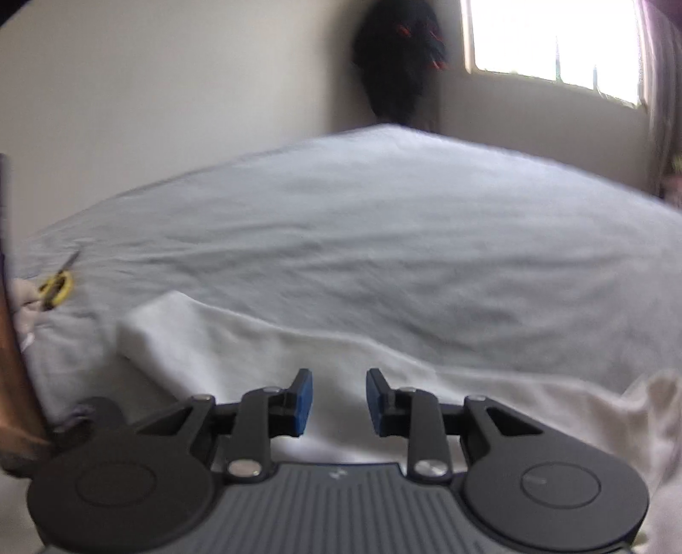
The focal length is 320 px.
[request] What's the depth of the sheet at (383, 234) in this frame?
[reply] Approximately 0.325 m.
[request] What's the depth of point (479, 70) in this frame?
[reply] Approximately 1.573 m.
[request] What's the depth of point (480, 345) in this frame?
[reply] Approximately 0.189 m.
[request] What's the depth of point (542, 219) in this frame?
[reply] Approximately 0.351 m.
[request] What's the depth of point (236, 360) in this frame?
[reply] Approximately 0.195 m.
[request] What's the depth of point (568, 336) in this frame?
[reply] Approximately 0.184 m.
